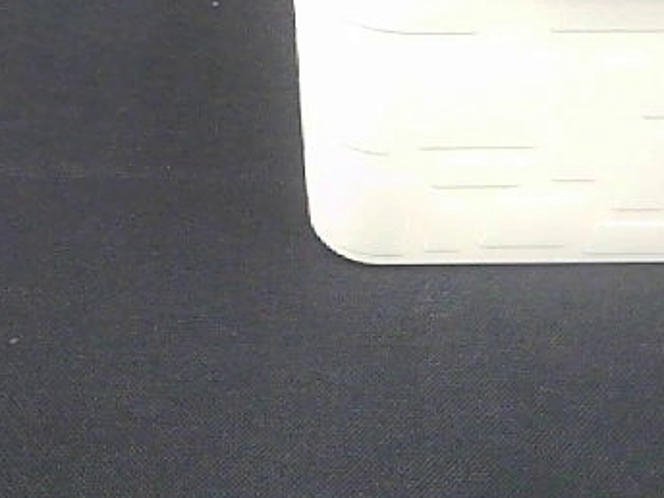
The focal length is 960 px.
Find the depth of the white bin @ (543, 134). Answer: 0.381 m.
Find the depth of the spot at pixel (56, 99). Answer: 0.513 m.
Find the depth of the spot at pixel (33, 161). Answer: 0.484 m.
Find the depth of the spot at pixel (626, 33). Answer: 0.341 m.
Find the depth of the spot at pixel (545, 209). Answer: 0.422 m.
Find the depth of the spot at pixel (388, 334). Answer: 0.428 m.
